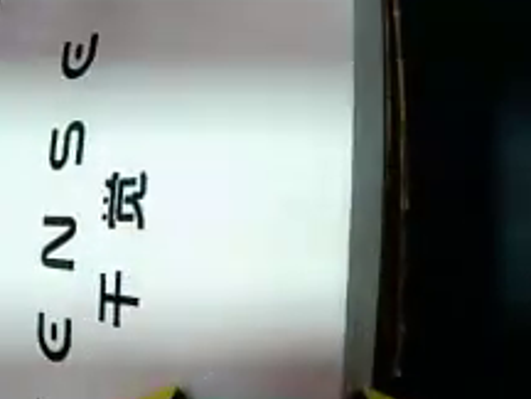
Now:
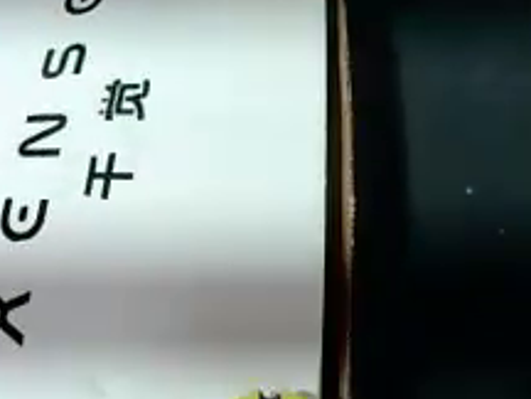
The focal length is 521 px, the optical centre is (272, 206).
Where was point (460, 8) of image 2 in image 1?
out of view
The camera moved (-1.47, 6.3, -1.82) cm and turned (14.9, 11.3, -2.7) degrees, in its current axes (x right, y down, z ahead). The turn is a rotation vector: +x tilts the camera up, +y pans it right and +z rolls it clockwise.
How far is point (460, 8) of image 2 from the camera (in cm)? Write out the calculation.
Same point in image 1: out of view, so can't triangulate
Estimated depth: about 19.8 cm
